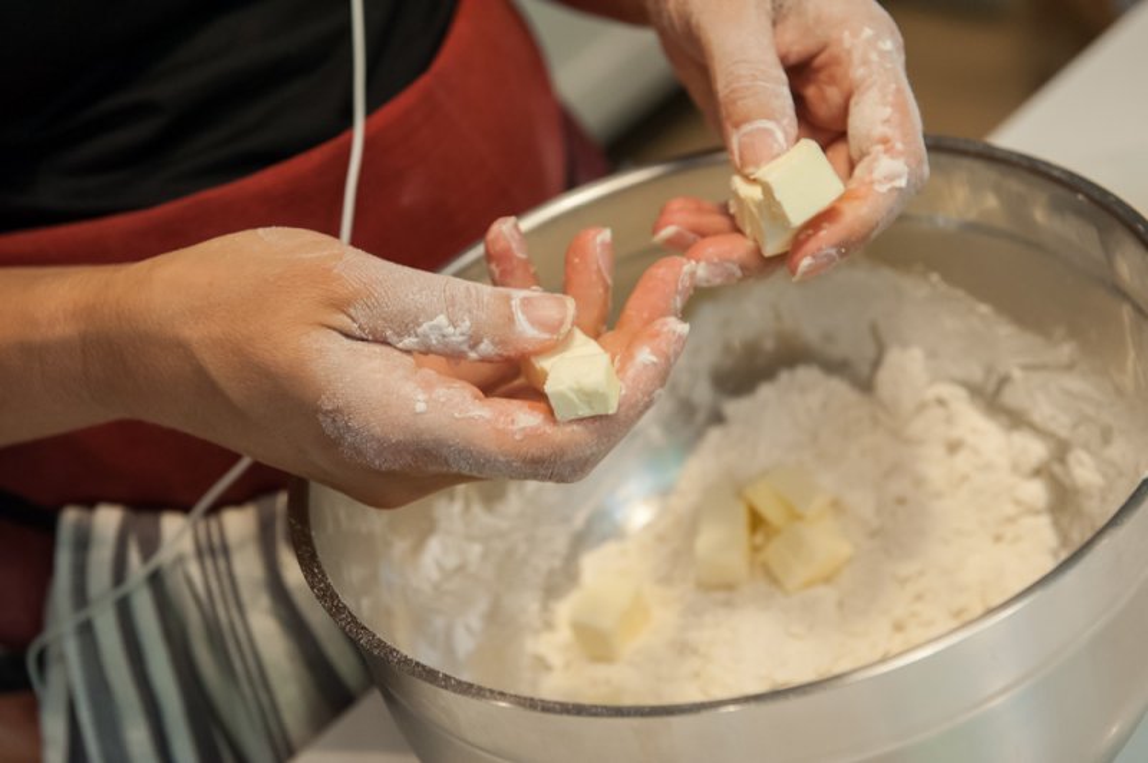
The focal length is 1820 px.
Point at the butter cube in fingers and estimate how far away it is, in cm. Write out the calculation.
Location: (784, 195)
Opposite edges: (744, 233), (827, 158)
Span in the image = sqrt((827 - 744)**2 + (233 - 158)**2) = 112 px
Actual span ~ 2.9 cm
Distance = focal length * actual span / span in the image = 1820 * 2.9 / 112 = 47.1 cm
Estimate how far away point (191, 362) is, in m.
0.468
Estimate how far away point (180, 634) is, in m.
0.582
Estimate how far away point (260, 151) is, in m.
0.581
